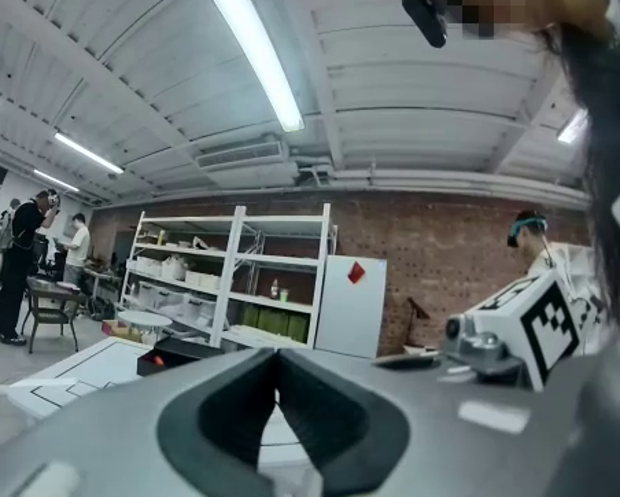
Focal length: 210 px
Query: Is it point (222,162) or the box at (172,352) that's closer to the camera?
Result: The box at (172,352).
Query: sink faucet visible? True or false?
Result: False.
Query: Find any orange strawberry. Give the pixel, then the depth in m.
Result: Orange strawberry not found.
